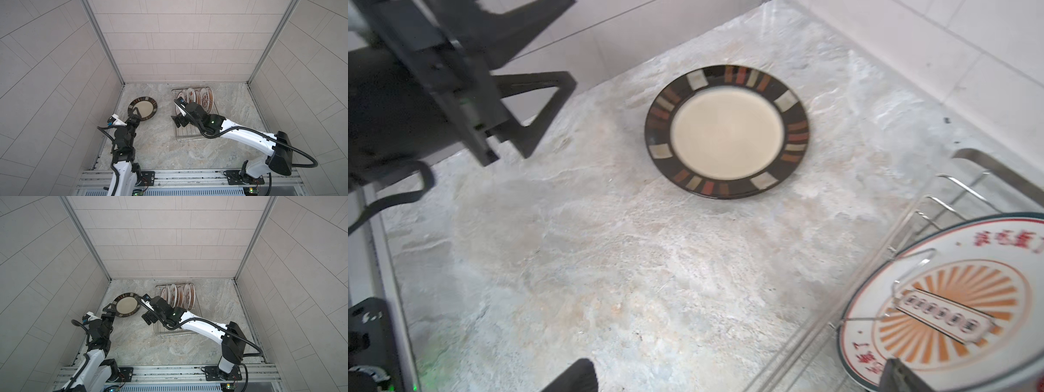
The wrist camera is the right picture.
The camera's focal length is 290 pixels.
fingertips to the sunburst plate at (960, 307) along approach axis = 9.6 centimeters.
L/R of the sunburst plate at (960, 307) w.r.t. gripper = Right.
